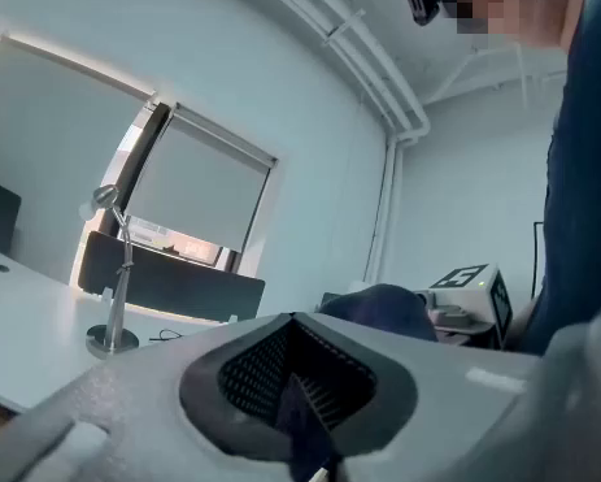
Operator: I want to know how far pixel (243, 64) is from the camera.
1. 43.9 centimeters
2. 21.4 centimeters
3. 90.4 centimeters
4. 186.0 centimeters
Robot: 3
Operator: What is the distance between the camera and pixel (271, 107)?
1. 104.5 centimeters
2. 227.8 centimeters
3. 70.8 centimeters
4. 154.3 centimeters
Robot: 1
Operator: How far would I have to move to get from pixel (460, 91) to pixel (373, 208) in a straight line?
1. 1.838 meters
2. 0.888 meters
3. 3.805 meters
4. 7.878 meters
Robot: 1
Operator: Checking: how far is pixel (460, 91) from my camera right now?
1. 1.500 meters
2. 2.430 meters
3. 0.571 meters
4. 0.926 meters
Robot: 1
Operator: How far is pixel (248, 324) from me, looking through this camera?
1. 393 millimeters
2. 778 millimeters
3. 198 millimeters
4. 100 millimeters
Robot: 4
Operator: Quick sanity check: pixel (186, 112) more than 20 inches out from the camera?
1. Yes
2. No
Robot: 1
